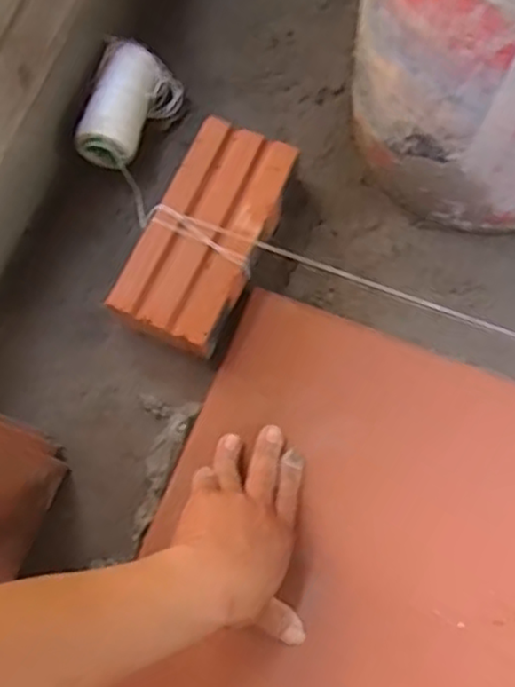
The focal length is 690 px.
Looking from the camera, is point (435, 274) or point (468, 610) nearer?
point (468, 610)

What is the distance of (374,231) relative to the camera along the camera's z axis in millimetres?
659

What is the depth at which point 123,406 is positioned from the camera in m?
0.620

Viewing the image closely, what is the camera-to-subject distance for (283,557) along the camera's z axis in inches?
19.89

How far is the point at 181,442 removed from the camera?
0.593 m

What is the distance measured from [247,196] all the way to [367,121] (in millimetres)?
127

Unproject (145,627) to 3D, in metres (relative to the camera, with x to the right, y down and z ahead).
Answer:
(-0.063, 0.158, 0.385)

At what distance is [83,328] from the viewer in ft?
2.093

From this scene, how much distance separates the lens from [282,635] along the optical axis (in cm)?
53.0

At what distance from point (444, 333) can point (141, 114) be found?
0.351m

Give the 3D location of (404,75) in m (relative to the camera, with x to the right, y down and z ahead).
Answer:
(0.109, -0.199, 0.516)

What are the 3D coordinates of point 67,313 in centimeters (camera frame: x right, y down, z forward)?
(-17.6, -2.8, 64.1)

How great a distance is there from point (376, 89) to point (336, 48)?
0.577ft

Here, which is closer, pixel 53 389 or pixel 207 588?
pixel 207 588

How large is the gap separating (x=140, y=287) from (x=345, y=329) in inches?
7.30

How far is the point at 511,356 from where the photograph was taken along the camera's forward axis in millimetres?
625

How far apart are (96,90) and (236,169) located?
0.158m

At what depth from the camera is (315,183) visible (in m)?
0.670

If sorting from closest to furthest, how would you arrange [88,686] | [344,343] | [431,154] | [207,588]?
1. [88,686]
2. [207,588]
3. [431,154]
4. [344,343]

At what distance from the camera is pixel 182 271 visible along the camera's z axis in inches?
23.49

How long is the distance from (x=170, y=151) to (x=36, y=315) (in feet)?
0.680

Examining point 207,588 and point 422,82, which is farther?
point 422,82

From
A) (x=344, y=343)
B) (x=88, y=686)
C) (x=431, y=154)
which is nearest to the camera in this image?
(x=88, y=686)
